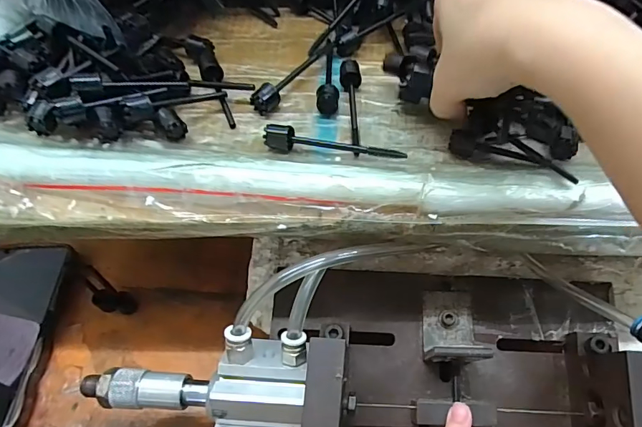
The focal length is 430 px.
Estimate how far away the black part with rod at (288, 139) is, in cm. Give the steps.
Edge pixels: (263, 137), (406, 154)
True size ~ 8.9 cm
Size in the image = sqrt((406 - 263)**2 + (154 - 137)**2) = 144 px
Depth = focal length * true size / size in the image = 430 * 8.9 / 144 = 26.6 cm
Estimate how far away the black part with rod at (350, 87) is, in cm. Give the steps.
Edge pixels: (351, 59), (351, 144)
True size ~ 5.7 cm
Size in the image = 144 - 59 = 85 px
Depth = focal length * true size / size in the image = 430 * 5.7 / 85 = 28.8 cm
